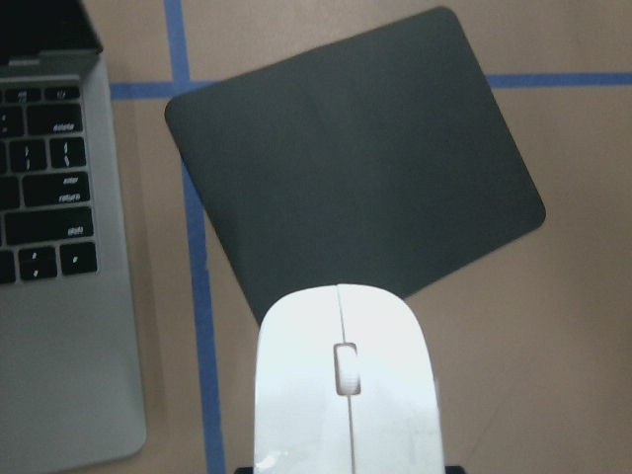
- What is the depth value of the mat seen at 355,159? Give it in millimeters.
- ~284 mm
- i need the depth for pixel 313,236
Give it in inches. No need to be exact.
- ~11 in
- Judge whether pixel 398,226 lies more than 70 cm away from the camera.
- no
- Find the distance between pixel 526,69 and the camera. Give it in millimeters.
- ~319 mm
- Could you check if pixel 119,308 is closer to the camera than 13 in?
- yes
